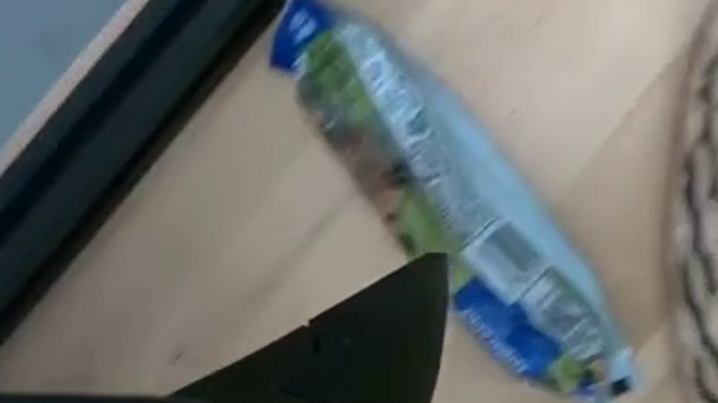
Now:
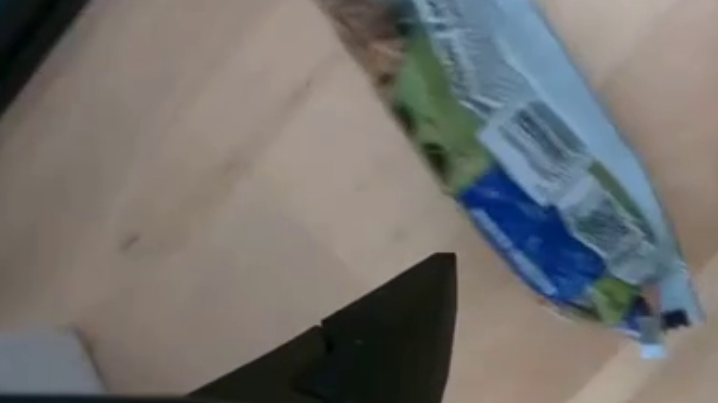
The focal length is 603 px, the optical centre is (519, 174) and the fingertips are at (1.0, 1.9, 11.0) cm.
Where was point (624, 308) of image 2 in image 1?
[578, 379]
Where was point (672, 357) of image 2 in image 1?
out of view
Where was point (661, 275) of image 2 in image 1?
[607, 352]
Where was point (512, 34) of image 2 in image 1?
[485, 173]
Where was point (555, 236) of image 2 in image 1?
[523, 327]
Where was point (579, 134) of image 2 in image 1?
[539, 247]
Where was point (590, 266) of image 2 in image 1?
[552, 348]
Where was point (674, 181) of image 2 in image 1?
[612, 280]
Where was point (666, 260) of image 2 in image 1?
[611, 340]
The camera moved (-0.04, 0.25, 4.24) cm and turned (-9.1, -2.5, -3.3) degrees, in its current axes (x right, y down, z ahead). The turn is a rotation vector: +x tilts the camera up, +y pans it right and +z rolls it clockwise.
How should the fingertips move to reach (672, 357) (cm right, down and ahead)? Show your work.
Match in image 1: out of view, so can't triangulate
Depth ≈ 14.2 cm
Right of the camera = (x − centre x) × depth ÷ focal length = (672 − 519) × 14.2 ÷ 603 = 3.6 cm
Down from the camera = (y − centre y) × depth ÷ focal length = (357 − 174) × 14.2 ÷ 603 = 4.3 cm
From the fingertips = (right, down, depth) − fingertips = (3.6, 4.3, 14.2) − (1.0, 1.9, 11.0) = (2.6, 2.4, 3.2) cm
Between the fingers? no
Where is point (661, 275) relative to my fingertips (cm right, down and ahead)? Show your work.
Match in image 1: (607, 352)
Lens distortion: small
Corrected for the turn = (607, 352) rotated by (9.1, 2.5, 3.3) degrees = (623, 258)
Disparity in x = 623 − 661 = -38 px
Pixels from centre = 623 − 519 = 104 px
Depth = (focal length × move right − pixels from centre × move ahead) ÷ disparity = (603 × (-0.04) − 104 × 4.24) ÷ (-38) = (-24.12 − 440.96) ÷ (-38) = -465.08 ÷ (-38) = 12.2 cm
Right of the camera = (x − centre x) × depth ÷ focal length = (661 − 519) × 12.2 ÷ 603 = 2.9 cm
Down from the camera = (y − centre y) × depth ÷ focal length = (275 − 174) × 12.2 ÷ 603 = 2.0 cm
From the fingertips = (right, down, depth) − fingertips = (2.9, 2.0, 12.2) − (1.0, 1.9, 11.0) = (1.9, 0.1, 1.2) cm
Between the fingers? maybe
